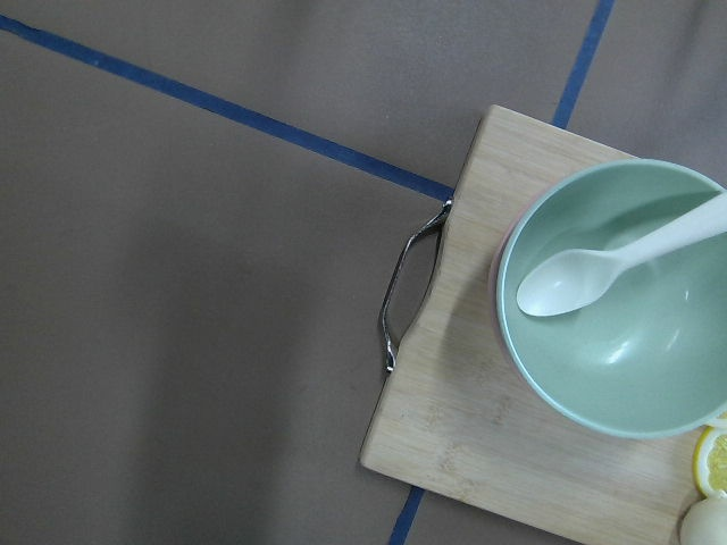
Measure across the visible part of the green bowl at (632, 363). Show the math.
True size ≈ 13.2 cm
Edge pixels: (610, 162), (610, 434)
Apparent size = 434 - 162 = 272 px
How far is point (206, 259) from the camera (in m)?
0.330
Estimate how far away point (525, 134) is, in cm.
32.1
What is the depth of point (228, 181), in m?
0.330
